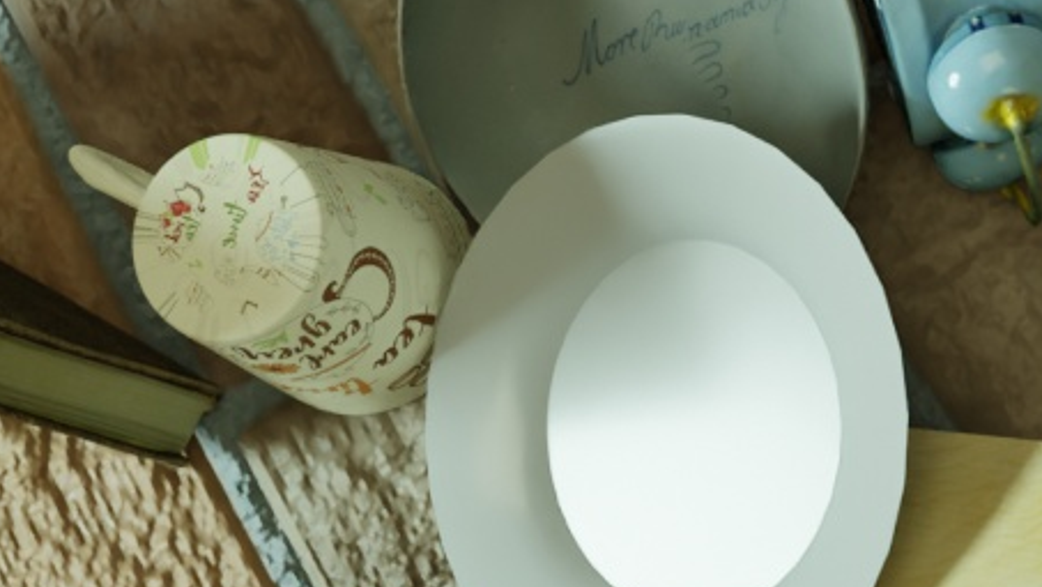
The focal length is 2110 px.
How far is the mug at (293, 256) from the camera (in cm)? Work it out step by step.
Endpoints: (68, 154), (455, 272)
True size ≈ 12.1 cm
Size in the image = sqrt((455 - 68)^2 + (272 - 154)^2) = 405 px
Distance from the camera = focal length * true size / size in the image = 2110 * 12.1 / 405 = 63.0 cm
